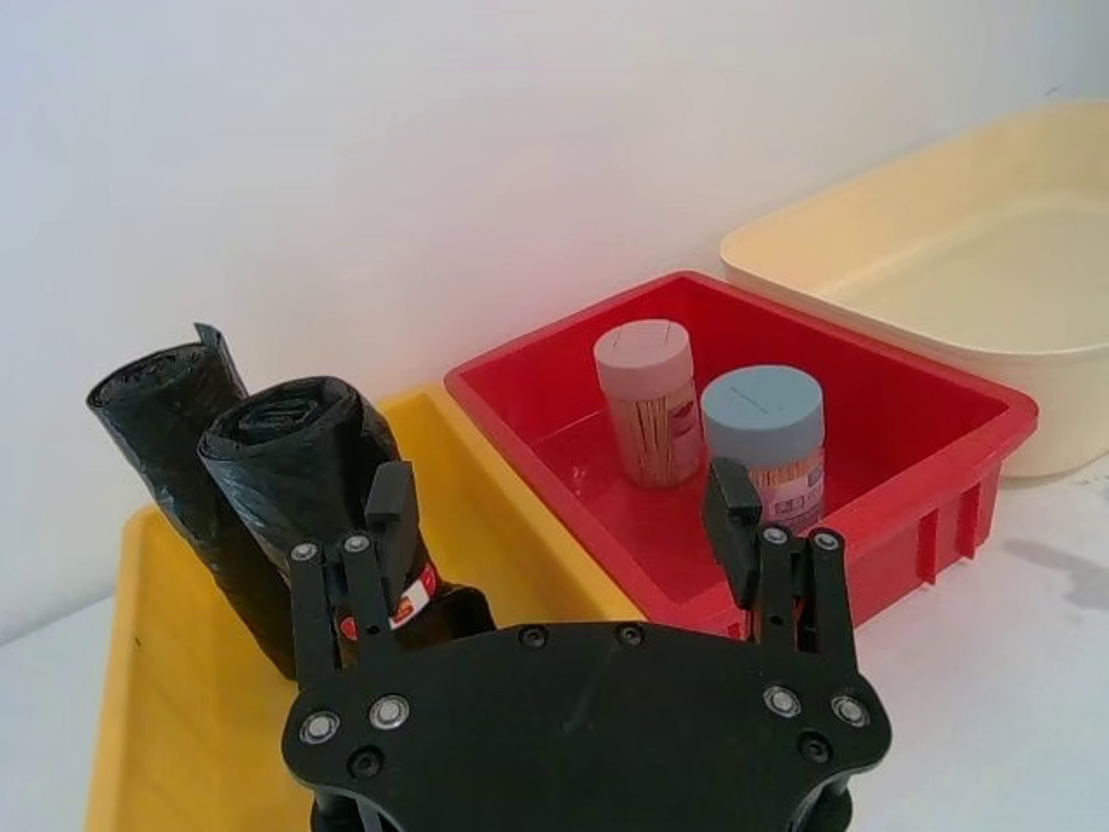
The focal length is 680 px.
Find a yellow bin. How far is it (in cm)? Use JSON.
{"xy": [198, 702], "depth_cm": 34.6}
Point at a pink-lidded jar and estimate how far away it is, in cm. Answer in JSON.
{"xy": [645, 356], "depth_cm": 36.6}
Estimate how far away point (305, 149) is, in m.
0.398
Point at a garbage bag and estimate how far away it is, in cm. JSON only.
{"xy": [156, 406], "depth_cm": 25.2}
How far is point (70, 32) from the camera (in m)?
0.334
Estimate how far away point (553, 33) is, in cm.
43.8
